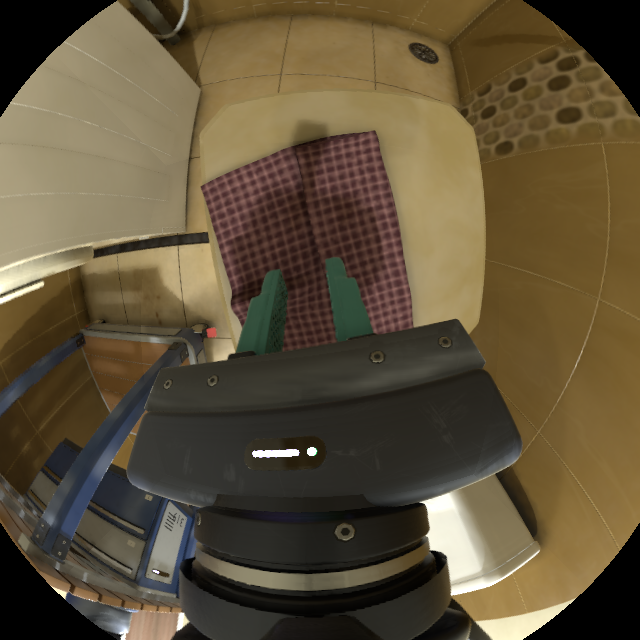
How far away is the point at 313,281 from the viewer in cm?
18.9

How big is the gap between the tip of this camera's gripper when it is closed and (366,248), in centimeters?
6.2

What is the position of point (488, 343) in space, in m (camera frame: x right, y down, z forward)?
(0.493, 0.069, 0.539)

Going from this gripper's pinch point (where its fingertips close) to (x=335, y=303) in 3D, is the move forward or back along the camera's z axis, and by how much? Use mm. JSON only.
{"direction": "back", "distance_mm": 45}

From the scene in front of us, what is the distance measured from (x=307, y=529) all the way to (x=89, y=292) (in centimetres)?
121.0

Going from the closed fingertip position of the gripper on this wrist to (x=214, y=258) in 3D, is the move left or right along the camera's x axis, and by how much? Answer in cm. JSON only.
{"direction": "left", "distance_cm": 8.5}

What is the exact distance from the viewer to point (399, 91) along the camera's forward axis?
0.458 metres

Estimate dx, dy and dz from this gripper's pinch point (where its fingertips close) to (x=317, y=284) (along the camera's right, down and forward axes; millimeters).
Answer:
(7, -1, 43)

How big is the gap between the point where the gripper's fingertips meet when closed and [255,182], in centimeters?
9.4

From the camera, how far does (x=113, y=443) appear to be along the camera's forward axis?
0.243m

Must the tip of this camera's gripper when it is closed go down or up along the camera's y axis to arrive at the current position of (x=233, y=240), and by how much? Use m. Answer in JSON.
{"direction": "up", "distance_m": 0.038}

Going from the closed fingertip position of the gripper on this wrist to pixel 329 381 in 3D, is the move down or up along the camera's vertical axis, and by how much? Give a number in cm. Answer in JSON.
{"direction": "down", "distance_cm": 4.5}

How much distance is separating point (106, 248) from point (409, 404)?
105.7 centimetres

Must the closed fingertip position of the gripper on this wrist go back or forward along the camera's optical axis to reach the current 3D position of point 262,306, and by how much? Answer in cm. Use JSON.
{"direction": "back", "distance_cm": 3.7}

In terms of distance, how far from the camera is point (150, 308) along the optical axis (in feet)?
2.283

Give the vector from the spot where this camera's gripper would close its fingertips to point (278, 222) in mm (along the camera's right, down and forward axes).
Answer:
(-24, -50, 22)

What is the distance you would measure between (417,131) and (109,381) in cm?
114.8

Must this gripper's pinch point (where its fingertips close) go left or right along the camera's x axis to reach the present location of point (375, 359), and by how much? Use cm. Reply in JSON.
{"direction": "right", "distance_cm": 2.4}

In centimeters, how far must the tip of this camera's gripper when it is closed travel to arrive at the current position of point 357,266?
5.6

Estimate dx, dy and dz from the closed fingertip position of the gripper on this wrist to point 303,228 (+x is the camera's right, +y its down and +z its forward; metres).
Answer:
(-0.004, -0.046, 0.025)
